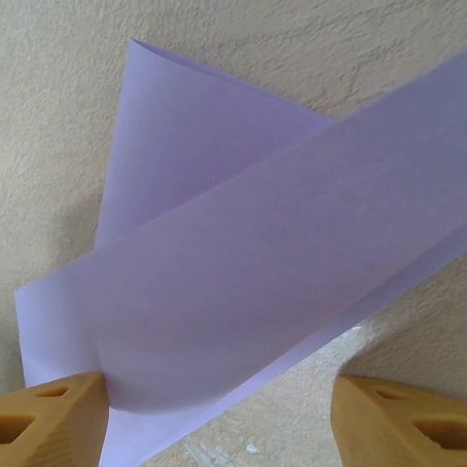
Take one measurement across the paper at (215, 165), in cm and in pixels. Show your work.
Real size ≈ 7.1 cm
Edge pixels: (135, 41), (329, 341)
Size in the image = sqrt((329 - 135)^2 + (341 - 41)^2) = 357 px
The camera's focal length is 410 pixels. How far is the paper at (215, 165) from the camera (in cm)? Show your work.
Depth = focal length * real size / size in the image = 410 * 7.1 / 357 = 8.2 cm
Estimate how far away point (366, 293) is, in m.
0.07
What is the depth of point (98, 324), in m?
0.10
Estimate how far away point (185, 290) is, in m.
0.09
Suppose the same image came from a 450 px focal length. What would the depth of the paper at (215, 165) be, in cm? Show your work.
Depth = focal length * real size / size in the image = 450 * 7.1 / 357 = 8.9 cm
